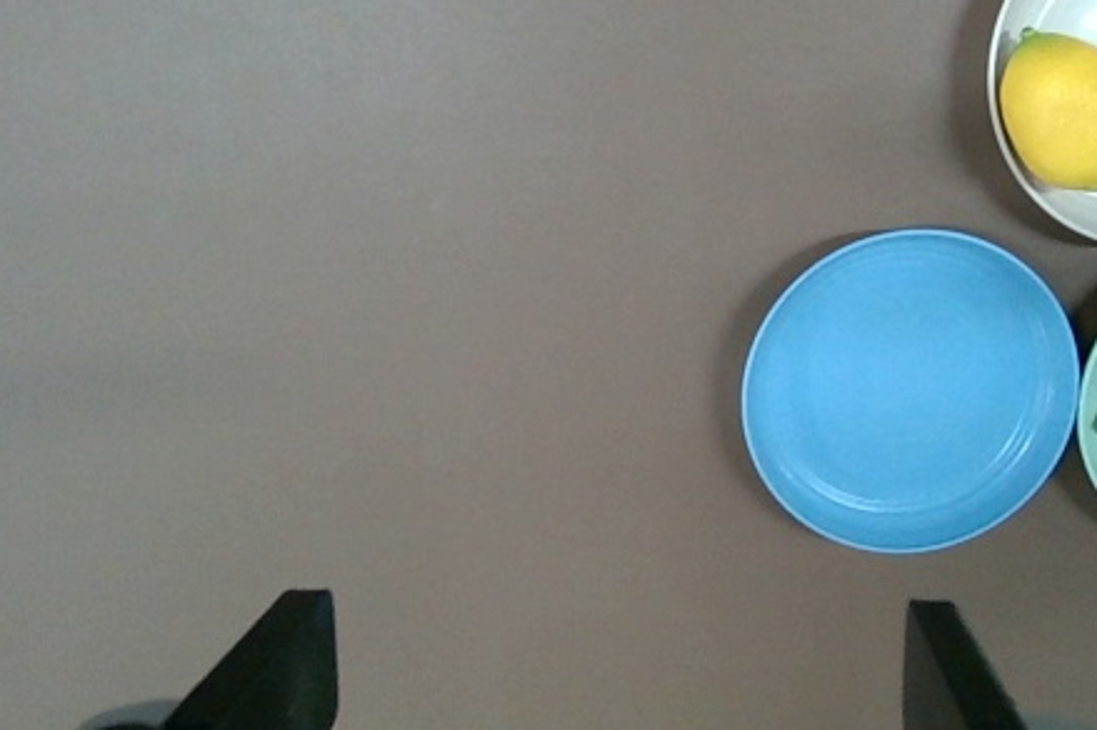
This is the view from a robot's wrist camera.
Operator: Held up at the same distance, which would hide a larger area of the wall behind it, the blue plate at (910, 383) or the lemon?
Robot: the blue plate
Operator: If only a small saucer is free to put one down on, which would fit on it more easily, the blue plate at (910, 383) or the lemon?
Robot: the lemon
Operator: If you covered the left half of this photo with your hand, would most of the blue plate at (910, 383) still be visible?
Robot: yes
